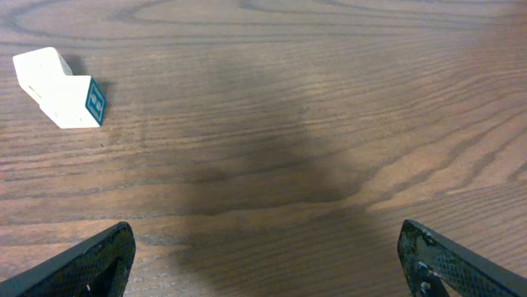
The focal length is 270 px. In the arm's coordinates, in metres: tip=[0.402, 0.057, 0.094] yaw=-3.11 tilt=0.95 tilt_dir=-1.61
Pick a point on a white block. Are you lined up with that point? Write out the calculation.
White block: pixel (68, 96)
Spot straight below the gripper: (247, 272)
Error right in the picture ~ -0.138 m
Error up in the picture ~ 0.112 m
Picture right, in the arm's axes = (cos(yaw), sin(yaw)) = (cos(-3.11), sin(-3.11)) = (-1.000, -0.032)
Picture up, in the arm's axes = (-sin(yaw), cos(yaw)) = (0.032, -1.000)
Move = error right * picture right + error up * picture up = -0.138 * (-1.000, -0.032) + 0.112 * (0.032, -1.000) = (0.142, -0.108) m
New position = tip + move = (0.402, 0.057) + (0.142, -0.108) = (0.544, -0.051) m
Distance to move = sqrt(0.142**2 + (-0.108)**2) = 0.178 m
Lined up (within 0.02 m)? 0.178 >= 0.02, so no
